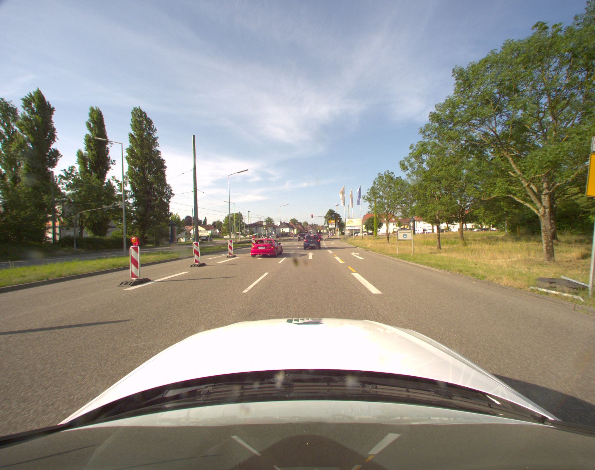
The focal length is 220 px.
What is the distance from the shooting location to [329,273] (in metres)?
8.48

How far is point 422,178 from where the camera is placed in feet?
53.8

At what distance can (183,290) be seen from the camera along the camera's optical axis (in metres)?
6.05

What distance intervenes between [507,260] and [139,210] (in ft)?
198

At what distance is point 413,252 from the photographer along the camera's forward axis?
14.5 meters

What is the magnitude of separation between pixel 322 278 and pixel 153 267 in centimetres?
860

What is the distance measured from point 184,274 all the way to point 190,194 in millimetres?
13495

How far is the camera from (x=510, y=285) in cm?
599

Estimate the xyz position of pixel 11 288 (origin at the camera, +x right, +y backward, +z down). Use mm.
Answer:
(-8329, -6385, 1563)

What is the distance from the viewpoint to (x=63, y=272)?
834 cm

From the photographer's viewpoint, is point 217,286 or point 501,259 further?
point 501,259

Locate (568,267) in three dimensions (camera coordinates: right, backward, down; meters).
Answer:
(10.16, -8.48, 1.28)

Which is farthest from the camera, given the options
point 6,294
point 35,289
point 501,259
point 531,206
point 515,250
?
point 515,250

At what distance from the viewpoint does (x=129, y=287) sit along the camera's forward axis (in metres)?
6.68

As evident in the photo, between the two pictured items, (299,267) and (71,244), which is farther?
(71,244)

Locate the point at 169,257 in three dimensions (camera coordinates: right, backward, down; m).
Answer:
(-8.40, -14.11, 1.46)

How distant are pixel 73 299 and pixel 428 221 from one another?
98.3 feet

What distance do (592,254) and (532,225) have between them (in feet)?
85.9

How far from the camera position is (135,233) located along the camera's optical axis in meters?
52.1

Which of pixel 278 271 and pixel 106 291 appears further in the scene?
pixel 278 271

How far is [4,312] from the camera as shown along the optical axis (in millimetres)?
4506

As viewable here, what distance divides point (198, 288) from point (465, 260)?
38.7 feet

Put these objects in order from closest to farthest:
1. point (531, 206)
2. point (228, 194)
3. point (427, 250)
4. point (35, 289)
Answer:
1. point (35, 289)
2. point (531, 206)
3. point (427, 250)
4. point (228, 194)
